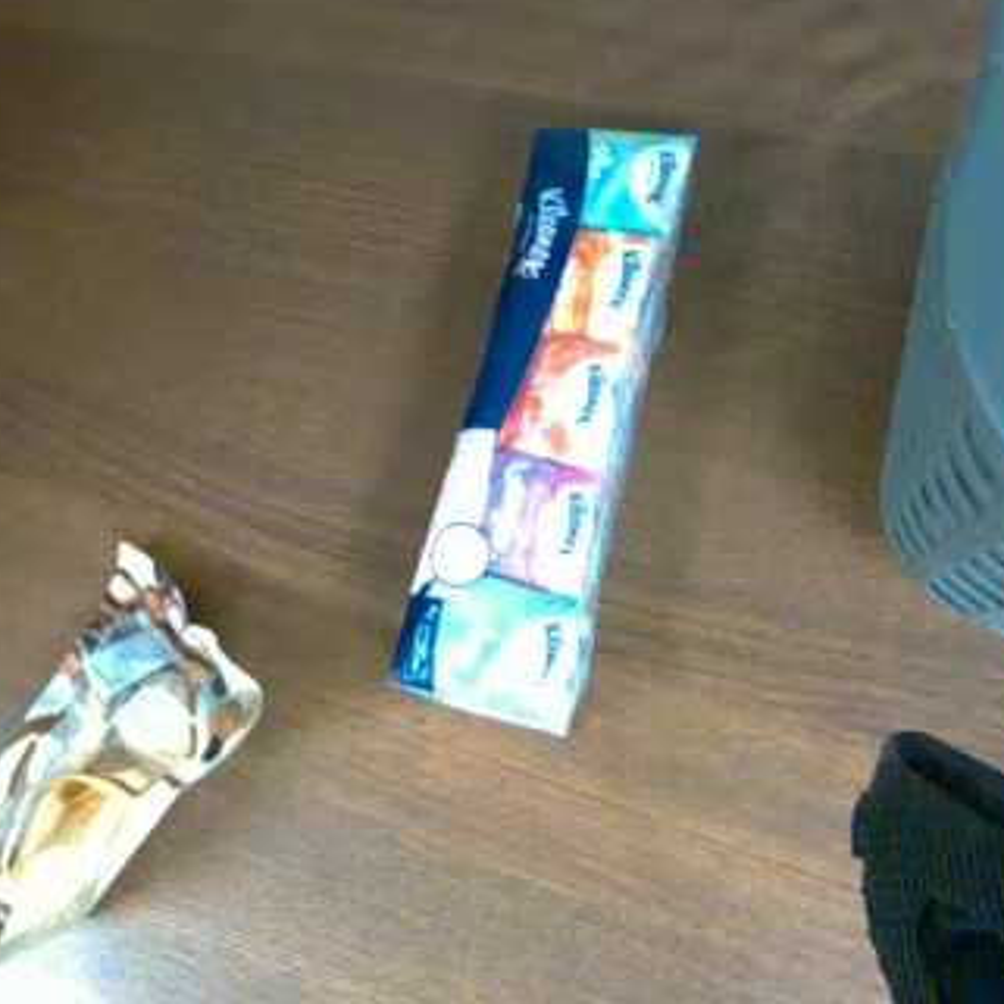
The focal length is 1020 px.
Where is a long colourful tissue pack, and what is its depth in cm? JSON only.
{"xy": [492, 655], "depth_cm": 40.6}
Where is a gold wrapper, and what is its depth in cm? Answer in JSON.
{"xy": [145, 711], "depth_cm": 44.4}
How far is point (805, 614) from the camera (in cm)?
44.0
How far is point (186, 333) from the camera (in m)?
0.556
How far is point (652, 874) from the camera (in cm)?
42.4
